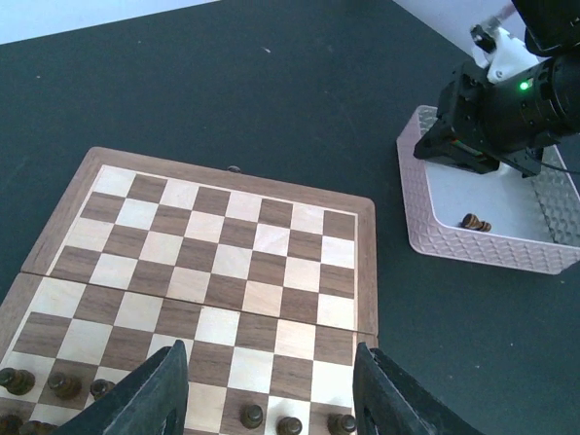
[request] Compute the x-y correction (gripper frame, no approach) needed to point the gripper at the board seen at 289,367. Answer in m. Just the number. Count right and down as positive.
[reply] (0.012, 0.141)
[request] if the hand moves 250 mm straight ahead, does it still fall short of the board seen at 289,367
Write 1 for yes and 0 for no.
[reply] 0
